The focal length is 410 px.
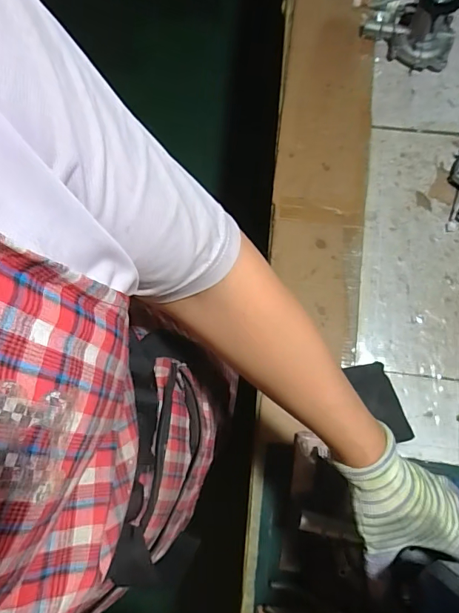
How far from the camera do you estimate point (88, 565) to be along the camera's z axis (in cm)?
19.9

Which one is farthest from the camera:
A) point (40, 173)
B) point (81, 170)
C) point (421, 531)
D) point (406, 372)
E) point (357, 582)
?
point (406, 372)

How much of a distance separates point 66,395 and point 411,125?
2.467 feet

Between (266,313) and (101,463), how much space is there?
5.54 inches

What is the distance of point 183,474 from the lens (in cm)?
35.0

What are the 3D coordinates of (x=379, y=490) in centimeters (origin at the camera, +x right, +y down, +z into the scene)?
(12.9, 15.8, 33.6)

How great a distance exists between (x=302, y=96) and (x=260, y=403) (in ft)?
1.793

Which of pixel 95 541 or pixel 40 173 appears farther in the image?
pixel 95 541

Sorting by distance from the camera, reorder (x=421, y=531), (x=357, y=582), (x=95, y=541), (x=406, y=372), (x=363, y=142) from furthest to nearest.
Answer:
(x=363, y=142) → (x=406, y=372) → (x=357, y=582) → (x=421, y=531) → (x=95, y=541)

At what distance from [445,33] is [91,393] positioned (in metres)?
0.836

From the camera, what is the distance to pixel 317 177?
0.699 meters

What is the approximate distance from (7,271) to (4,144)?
4.1 centimetres

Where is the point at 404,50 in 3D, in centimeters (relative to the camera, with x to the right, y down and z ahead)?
(30.6, -44.3, 72.7)

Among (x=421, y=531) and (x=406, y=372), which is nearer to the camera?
(x=421, y=531)

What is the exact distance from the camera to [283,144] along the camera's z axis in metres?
0.725

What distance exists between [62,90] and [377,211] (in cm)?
58.9

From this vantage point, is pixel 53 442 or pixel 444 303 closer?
pixel 53 442

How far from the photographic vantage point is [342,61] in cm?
75.8

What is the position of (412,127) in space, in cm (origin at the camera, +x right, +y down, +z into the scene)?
(31.9, -30.7, 71.6)

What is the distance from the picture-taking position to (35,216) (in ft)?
0.517

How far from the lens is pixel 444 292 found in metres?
0.633

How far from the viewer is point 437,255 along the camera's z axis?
64.9 cm

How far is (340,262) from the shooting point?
2.155 ft
